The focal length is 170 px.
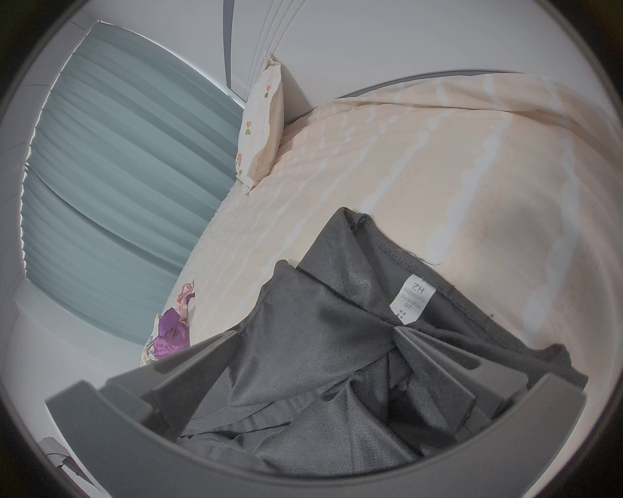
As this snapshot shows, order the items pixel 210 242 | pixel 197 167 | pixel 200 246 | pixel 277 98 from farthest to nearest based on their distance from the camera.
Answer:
pixel 197 167 > pixel 200 246 > pixel 210 242 > pixel 277 98

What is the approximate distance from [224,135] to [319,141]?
1.270m

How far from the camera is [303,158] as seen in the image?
0.356 meters

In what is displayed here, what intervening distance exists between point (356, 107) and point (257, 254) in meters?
0.372

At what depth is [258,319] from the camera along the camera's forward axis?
177mm

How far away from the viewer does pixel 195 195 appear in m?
1.221

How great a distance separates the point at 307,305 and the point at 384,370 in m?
0.077

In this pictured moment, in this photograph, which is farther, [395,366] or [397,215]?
[397,215]

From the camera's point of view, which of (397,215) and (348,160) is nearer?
(397,215)

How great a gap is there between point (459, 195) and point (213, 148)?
5.179 feet

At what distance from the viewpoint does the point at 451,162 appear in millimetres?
113

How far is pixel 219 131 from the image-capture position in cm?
109.3

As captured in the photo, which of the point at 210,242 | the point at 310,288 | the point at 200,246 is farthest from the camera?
the point at 200,246

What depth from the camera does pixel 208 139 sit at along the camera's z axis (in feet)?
3.541

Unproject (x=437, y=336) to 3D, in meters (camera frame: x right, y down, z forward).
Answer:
(0.071, 0.048, 0.072)

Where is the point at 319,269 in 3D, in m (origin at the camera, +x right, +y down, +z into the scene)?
(0.009, 0.019, 0.152)

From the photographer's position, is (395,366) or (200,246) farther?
(200,246)

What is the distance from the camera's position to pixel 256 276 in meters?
0.245

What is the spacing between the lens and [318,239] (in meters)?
0.166

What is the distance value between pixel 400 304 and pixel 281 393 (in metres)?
0.111

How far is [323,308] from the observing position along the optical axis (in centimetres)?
12.0

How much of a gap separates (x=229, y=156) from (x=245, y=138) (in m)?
0.995

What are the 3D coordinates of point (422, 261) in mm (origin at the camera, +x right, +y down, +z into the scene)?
(79, 8, 105)
